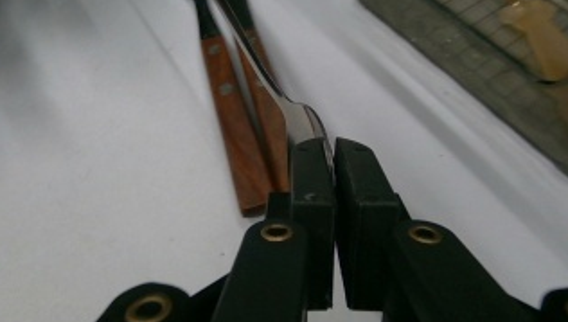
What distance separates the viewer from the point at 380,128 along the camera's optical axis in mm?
176

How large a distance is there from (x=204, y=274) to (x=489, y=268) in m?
0.108

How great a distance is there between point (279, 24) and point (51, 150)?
0.428ft

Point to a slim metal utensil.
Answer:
(247,38)

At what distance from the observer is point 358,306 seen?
78 mm

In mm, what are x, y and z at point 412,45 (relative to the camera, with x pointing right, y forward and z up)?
(66, 197, 59)

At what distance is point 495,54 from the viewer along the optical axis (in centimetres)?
15.6

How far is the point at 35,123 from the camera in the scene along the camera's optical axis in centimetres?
19.2

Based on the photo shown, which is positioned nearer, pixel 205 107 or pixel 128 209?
pixel 128 209

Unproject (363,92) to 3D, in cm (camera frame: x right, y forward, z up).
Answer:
(3.8, 18.6, 3.3)

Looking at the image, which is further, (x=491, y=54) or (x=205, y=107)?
(x=205, y=107)

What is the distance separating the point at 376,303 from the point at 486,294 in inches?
1.03

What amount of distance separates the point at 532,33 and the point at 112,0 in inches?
8.67

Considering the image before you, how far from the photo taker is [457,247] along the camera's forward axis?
6.5cm

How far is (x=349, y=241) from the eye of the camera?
7.8 cm

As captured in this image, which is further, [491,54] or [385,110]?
[385,110]

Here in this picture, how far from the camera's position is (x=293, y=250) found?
6.4 cm

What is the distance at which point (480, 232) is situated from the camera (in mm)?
152
